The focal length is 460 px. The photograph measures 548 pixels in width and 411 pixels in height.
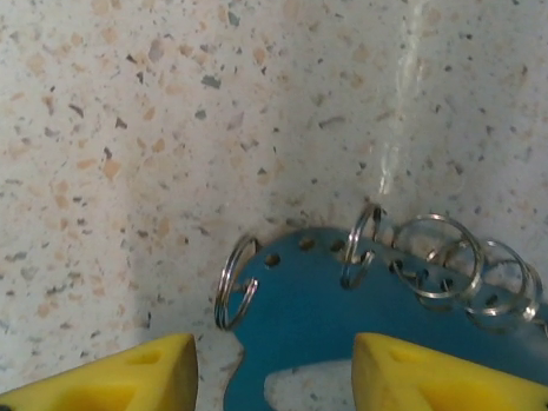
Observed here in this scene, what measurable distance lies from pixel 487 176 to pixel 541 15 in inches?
1.66

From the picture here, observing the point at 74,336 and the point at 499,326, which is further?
the point at 499,326

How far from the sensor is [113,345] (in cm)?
11.9

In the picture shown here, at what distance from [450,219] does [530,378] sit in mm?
86

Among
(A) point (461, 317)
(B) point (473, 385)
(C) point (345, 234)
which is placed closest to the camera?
(B) point (473, 385)

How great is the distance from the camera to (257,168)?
0.108 m

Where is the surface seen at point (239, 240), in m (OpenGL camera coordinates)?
(-0.008, -0.009, -0.115)

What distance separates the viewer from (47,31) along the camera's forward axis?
0.275 ft

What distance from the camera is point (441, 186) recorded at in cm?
12.5

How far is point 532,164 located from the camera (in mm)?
129

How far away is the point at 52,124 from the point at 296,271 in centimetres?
6.8

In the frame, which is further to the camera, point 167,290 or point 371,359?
point 167,290

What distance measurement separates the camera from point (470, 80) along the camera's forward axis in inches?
4.43

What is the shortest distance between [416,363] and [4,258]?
0.088 m

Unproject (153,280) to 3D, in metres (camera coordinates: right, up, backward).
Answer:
(-0.029, -0.018, -0.114)

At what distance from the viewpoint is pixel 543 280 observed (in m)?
0.153

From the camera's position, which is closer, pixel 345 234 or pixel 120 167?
pixel 120 167

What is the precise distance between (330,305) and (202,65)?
7.3 cm

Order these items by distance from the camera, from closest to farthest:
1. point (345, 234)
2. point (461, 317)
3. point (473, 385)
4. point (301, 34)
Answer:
point (473, 385), point (301, 34), point (345, 234), point (461, 317)

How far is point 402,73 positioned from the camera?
107mm

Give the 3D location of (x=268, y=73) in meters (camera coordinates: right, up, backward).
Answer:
(-0.001, 0.029, -0.099)

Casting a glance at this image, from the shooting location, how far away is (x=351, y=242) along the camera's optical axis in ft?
0.401

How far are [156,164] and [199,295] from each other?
3.7 centimetres
